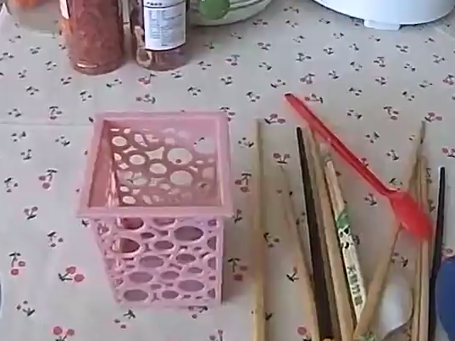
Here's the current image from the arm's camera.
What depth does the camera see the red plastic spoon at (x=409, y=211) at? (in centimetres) 34.7 centimetres
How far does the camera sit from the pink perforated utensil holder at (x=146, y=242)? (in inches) 10.4 inches
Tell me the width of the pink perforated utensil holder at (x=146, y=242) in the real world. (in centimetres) 7.5 centimetres
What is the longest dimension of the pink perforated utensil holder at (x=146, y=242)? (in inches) 4.6 inches
